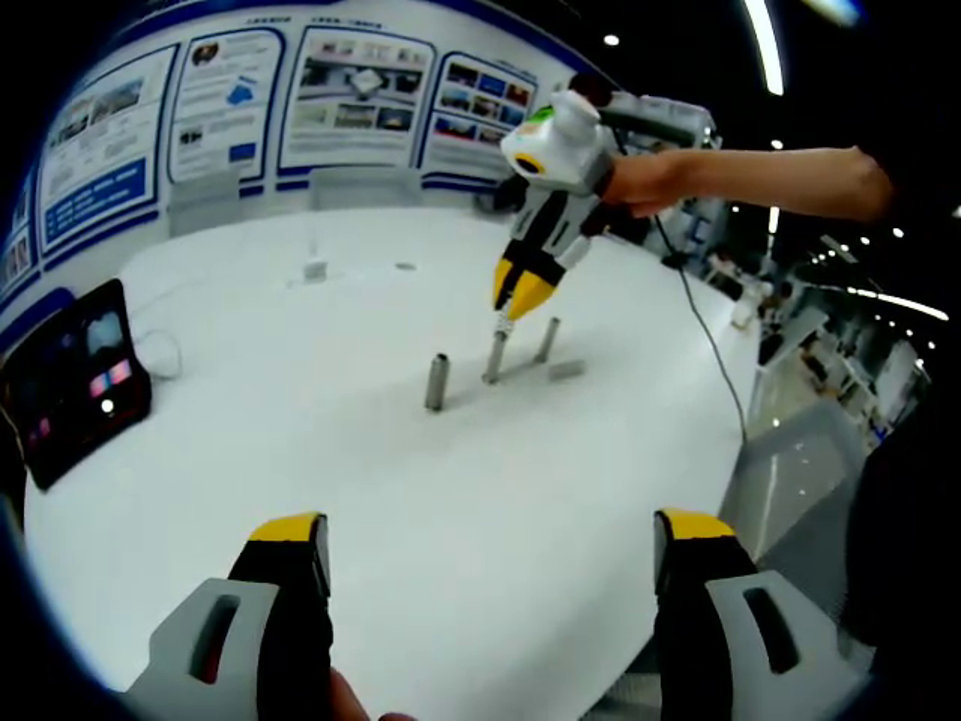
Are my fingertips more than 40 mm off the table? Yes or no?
Yes.

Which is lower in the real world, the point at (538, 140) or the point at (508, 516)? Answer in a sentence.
The one that's lower is the point at (508, 516).

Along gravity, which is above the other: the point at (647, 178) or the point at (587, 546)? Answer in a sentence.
Of the point at (647, 178) and the point at (587, 546), the point at (647, 178) is higher.

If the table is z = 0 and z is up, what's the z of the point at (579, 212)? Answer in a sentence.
Relative to the table, the height of the point at (579, 212) is 187 mm.

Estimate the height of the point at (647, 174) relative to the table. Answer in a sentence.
Measured up from the table, the point at (647, 174) is at 241 mm.

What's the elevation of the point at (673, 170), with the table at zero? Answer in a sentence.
The point at (673, 170) is 257 mm above the table.

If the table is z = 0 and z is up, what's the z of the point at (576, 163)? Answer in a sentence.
Relative to the table, the height of the point at (576, 163) is 225 mm.

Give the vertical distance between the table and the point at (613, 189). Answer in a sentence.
Measured up from the table, the point at (613, 189) is at 216 mm.

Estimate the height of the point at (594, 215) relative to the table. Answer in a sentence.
Measured up from the table, the point at (594, 215) is at 188 mm.

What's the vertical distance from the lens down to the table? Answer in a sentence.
The lens's height over the table is 205 mm.

